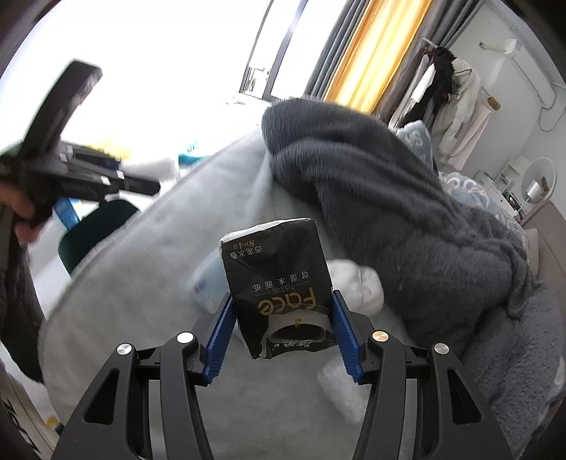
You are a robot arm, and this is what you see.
### At what distance from the camera does the black tissue pack @ (279, 280) appear? No need to be exact.
~11 cm

### Where along the depth axis is the dark chair @ (96, 230), counting from the camera? No need to be exact.
~39 cm

### Estimate the camera's range to the spot at (223, 131). No need to be exact.
~136 cm

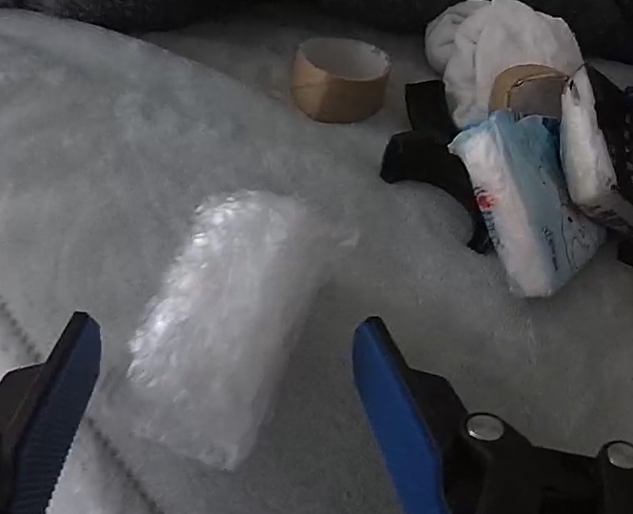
### At what distance from the camera does the pale grey plush bed @ (27, 142) appear? No need to be exact.
~18 cm

### Where along the depth axis is the spot at (143, 59), counting from the camera? No need to be exact.
~21 cm

### Estimate the camera's range to the spot at (407, 42). No need to be exact.
~29 cm

